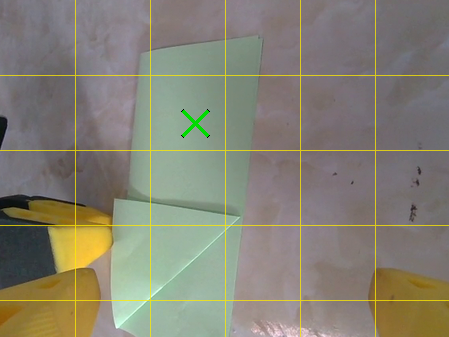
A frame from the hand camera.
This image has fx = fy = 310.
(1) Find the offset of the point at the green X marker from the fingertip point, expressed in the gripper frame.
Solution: 2.3 centimetres to the left, 1.4 centimetres up, 11.2 centimetres forward
